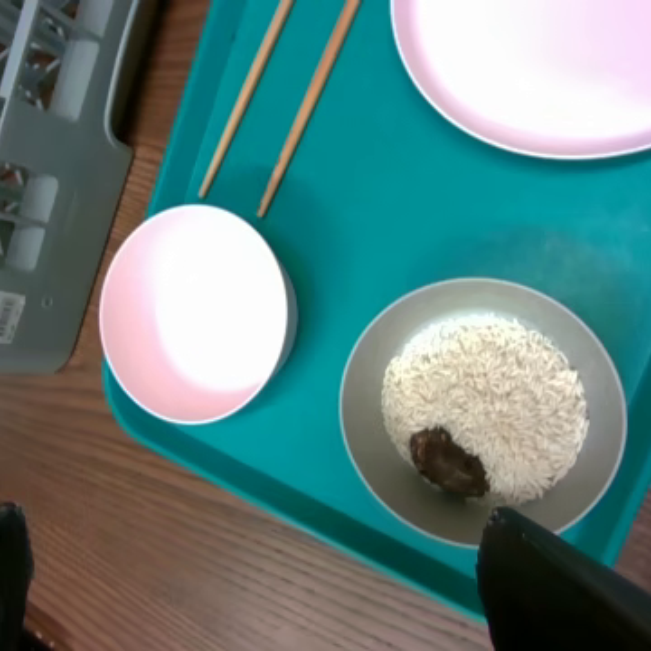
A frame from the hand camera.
Q1. Which way should you move, and how far in each direction, so you point directly at the thin wooden chopstick at pixel 339,35? Roughly is fine.
A1. Right 48 mm; up 82 mm.

Q2. Distance the end effector must still advance to come level with the thin wooden chopstick at pixel 339,35? Roughly is fine.
A2. Approximately 301 mm.

Q3. How far away is the teal tray at pixel 411,208 from the hand's fingertips? Roughly is fine.
A3. Approximately 257 mm.

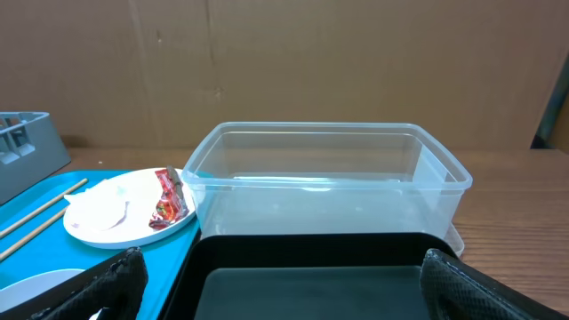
Q4. Distance the end effector must still advance to come level with the tray at pixel 54,252? Roughly is fine.
A4. Approximately 195 mm.

Q5. How far away is the crinkled red wrapper at pixel 171,212 from the hand's fingertips? Roughly is fine.
A5. Approximately 339 mm.

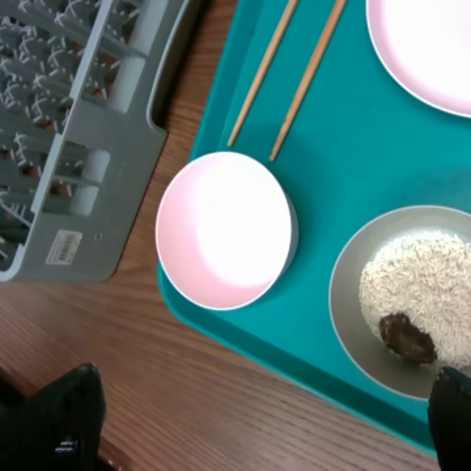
Q6. Distance the end effector must still advance to come level with the thin wooden chopstick at pixel 240,122? Roughly is fine.
A6. Approximately 302 mm.

Q7. How far away is the pinkish bowl at pixel 225,226 from the hand's fingertips? Roughly is fine.
A7. Approximately 272 mm.

